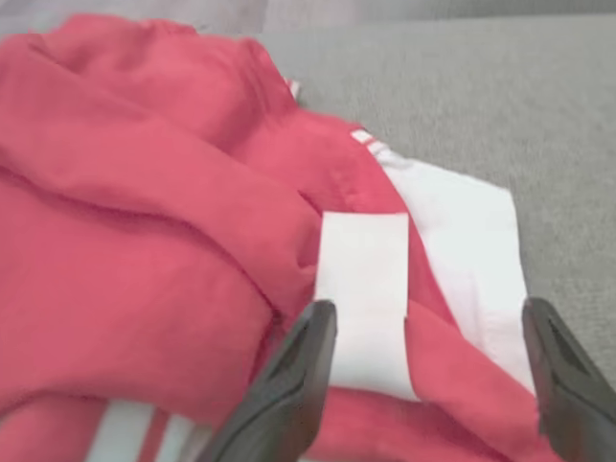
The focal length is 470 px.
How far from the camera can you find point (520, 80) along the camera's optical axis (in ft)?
0.74

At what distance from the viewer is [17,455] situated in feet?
0.30

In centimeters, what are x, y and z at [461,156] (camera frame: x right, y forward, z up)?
(6.2, 18.6, 3.1)

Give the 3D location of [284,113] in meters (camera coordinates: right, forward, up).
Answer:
(-0.008, 0.193, 0.045)

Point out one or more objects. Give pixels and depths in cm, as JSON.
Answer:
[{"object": "garment", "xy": [101, 245], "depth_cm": 12.9}]

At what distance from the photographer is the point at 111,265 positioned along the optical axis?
122mm

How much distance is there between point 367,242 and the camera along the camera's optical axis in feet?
0.44

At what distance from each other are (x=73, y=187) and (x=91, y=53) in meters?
0.09

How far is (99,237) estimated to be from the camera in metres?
0.13

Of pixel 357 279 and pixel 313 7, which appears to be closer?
pixel 357 279

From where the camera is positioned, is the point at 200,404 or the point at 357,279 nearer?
the point at 200,404

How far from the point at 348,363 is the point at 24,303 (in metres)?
0.07

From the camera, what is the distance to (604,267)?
0.13 meters

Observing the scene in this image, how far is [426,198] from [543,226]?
4.3 cm

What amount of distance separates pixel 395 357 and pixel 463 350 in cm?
1.9

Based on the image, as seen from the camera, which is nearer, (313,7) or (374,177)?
(374,177)

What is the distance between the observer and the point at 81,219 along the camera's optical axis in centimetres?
13.8

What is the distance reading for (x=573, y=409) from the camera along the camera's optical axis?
6.8cm
